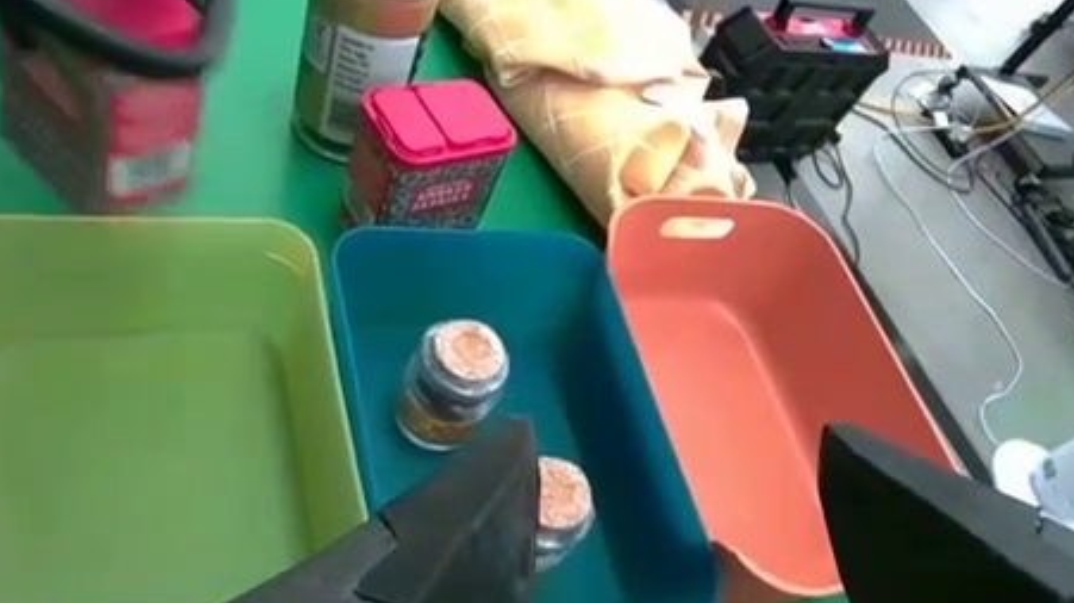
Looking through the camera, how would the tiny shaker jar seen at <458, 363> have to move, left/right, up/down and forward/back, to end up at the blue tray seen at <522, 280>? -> 17 millimeters right; 37 millimeters up; 69 millimeters forward
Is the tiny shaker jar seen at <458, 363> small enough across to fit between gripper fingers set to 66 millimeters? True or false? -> true
